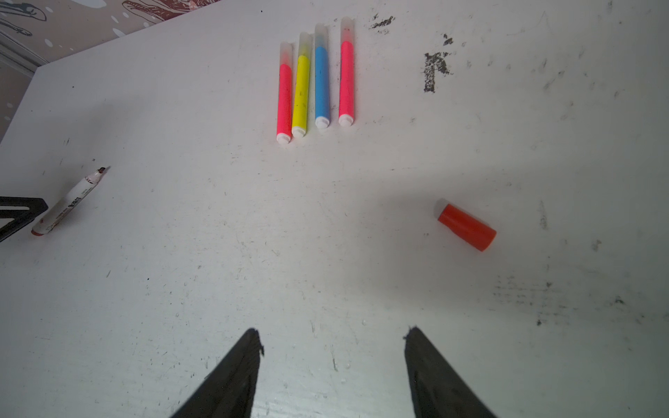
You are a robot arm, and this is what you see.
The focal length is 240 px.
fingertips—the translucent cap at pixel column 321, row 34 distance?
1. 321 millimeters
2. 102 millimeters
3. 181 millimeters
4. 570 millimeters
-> 1
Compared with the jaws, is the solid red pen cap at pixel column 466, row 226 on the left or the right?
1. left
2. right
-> 2
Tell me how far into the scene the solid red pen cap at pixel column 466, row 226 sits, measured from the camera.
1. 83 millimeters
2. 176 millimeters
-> 2
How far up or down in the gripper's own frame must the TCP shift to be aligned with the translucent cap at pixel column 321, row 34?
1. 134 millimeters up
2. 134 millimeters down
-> 1
